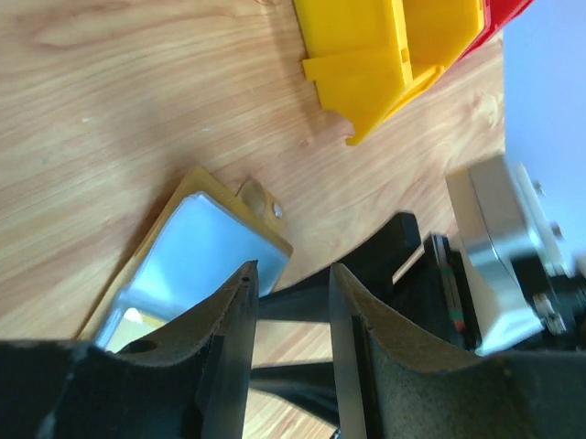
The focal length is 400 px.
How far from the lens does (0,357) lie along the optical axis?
0.03 m

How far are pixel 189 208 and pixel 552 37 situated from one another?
22.79 inches

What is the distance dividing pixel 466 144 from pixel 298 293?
360 mm

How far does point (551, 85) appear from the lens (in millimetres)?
563

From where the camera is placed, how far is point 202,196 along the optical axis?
0.21m

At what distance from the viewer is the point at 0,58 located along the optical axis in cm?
15.7

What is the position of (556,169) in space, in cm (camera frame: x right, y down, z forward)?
(41.4, -7.8, 61.4)

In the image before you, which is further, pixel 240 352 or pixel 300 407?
pixel 300 407

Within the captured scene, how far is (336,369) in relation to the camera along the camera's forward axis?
0.11 meters

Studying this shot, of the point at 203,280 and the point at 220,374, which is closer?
the point at 220,374

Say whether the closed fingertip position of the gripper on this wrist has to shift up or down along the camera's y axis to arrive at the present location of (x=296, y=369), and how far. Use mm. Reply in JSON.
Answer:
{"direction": "down", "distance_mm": 59}

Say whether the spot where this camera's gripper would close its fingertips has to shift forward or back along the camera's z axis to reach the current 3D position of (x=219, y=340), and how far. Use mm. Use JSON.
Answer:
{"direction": "back", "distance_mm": 73}

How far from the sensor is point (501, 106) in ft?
1.82

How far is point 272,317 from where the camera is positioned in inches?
9.95

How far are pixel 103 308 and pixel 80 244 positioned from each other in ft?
0.11

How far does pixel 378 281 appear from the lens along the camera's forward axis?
0.21 m

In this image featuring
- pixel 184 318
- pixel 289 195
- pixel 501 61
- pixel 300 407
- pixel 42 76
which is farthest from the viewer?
pixel 501 61

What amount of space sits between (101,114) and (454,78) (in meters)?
0.39

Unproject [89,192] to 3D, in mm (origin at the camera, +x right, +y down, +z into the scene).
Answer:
(-96, -13, 187)

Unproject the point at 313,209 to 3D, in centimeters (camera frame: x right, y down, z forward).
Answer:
(1.6, -0.7, 30.1)

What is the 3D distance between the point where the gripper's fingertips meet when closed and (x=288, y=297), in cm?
8.6

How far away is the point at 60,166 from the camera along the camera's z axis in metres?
0.18

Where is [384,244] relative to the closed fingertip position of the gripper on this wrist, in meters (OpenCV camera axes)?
(0.047, -0.006, 0.055)

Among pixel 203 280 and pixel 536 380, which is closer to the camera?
pixel 536 380

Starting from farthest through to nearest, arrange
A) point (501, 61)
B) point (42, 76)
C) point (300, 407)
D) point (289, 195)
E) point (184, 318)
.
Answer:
point (501, 61)
point (289, 195)
point (300, 407)
point (42, 76)
point (184, 318)

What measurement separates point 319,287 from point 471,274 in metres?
0.08

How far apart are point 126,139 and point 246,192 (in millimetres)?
80
